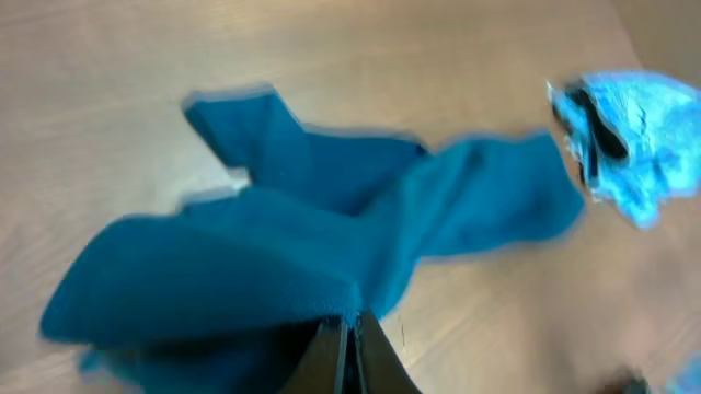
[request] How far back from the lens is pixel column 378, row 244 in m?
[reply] From the lens, pixel column 378, row 244 is about 0.420 m away.
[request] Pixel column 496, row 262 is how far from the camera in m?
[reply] Pixel column 496, row 262 appears at a camera distance of 0.515 m.
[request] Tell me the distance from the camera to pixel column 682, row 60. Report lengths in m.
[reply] The depth at pixel column 682, row 60 is 0.699 m.
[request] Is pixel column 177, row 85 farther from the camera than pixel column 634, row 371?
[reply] Nope.
